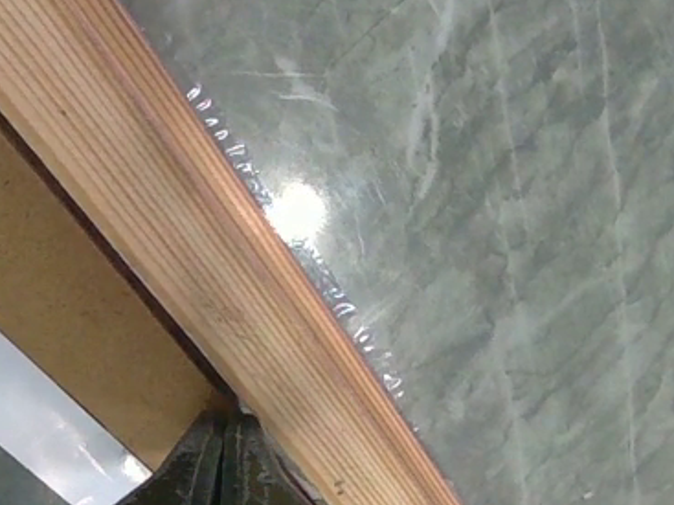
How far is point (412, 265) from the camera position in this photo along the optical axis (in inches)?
5.98

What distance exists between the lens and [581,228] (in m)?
0.161

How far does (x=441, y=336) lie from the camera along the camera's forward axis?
161 millimetres

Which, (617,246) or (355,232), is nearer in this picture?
(355,232)

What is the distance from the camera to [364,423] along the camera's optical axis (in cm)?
14.6

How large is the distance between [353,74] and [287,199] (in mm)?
23

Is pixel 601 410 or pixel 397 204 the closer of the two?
pixel 397 204

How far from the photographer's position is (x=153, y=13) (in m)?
0.119

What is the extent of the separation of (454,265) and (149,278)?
0.201 ft

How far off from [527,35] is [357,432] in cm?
7.5

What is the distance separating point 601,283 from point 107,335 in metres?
0.100

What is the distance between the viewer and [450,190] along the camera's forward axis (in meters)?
0.148

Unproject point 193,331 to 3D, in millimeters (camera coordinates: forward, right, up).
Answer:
(126, -23, -13)

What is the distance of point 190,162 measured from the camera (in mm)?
120

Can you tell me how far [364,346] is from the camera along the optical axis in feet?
0.510

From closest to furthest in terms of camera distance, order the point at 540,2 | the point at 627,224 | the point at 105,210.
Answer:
1. the point at 105,210
2. the point at 540,2
3. the point at 627,224

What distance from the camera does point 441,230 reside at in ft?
0.495

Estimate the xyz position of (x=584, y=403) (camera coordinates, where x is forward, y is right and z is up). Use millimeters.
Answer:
(182, 55, -34)

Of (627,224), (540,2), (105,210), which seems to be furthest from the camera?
(627,224)

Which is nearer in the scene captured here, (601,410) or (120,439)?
(120,439)

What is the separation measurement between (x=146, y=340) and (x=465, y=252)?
0.062 metres

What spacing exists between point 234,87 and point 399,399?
73 mm

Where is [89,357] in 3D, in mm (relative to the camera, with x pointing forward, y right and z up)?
(133, -43, -18)
